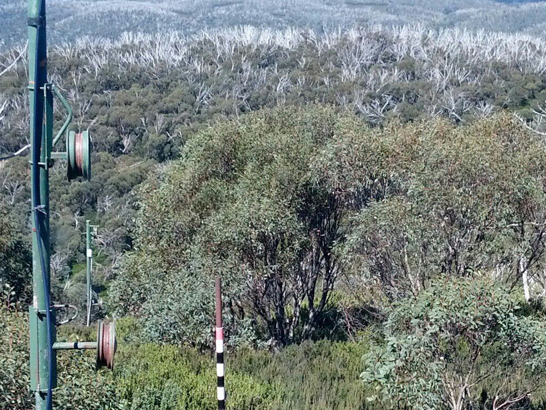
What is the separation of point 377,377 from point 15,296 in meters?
8.82

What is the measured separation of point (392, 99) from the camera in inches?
2620

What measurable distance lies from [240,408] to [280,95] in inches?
2273

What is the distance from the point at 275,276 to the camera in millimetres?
15775

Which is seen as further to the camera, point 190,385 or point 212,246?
point 212,246

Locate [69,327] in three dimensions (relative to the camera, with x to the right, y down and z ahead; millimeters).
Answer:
(-4009, 2428, 17670)

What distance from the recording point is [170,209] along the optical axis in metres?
16.3

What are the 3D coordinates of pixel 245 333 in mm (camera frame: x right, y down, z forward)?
(-461, 2233, 15188)

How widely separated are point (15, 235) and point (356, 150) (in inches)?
262

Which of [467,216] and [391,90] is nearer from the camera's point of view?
[467,216]

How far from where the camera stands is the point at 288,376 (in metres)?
13.2

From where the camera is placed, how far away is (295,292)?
651 inches

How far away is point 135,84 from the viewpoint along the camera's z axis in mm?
74459

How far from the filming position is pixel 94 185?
46.0 m

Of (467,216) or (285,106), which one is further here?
(285,106)

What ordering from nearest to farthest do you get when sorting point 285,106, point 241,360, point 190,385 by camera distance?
point 190,385 < point 241,360 < point 285,106

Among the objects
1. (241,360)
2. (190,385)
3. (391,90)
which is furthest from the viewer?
(391,90)

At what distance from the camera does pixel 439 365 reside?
10.3 m

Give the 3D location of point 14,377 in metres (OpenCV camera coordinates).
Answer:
(-2.16, 1.45, 7.54)

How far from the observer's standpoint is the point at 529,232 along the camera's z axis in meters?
16.4

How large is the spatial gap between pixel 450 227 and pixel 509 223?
133 cm

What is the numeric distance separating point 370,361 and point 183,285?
4.49 m

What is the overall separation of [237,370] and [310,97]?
54.1 meters
